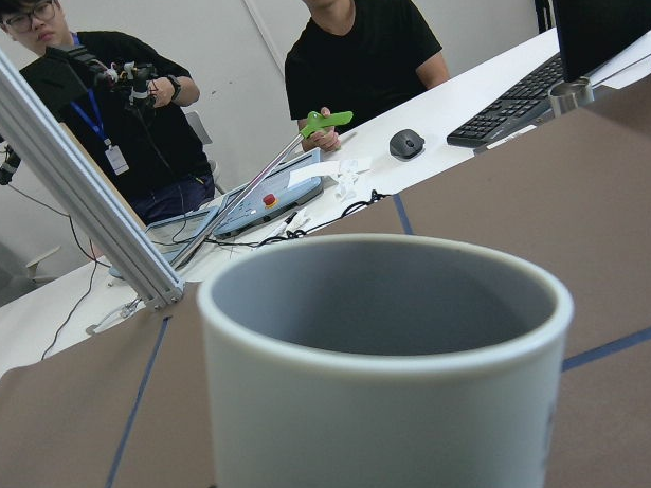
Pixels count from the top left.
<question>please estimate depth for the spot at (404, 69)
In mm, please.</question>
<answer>1466 mm</answer>
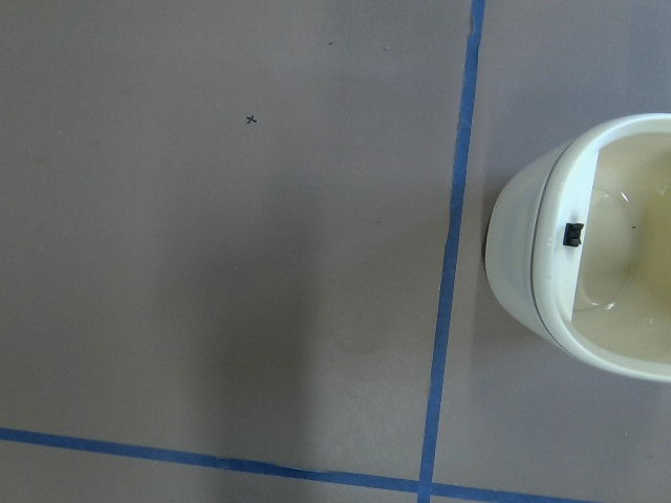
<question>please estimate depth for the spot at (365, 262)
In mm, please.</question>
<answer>383 mm</answer>
